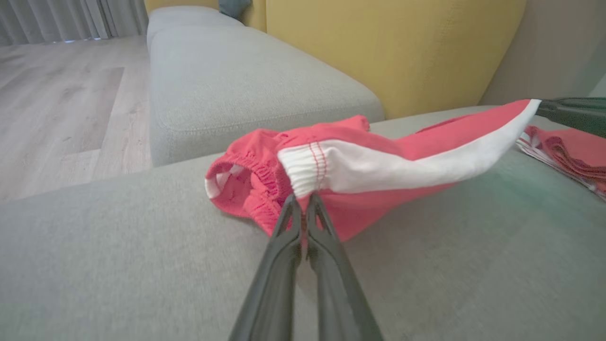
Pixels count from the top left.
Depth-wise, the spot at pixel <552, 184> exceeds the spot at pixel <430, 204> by 41 mm.
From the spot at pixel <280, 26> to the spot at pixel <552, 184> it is 1236 mm.
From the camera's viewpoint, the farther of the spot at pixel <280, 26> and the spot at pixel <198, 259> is the spot at pixel <280, 26>.
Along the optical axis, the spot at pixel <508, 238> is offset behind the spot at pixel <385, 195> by 86 mm.
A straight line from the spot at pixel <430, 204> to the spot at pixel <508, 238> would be 74 mm long.
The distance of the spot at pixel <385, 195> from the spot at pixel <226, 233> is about 142 mm.
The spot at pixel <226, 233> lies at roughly 200 mm from the camera.
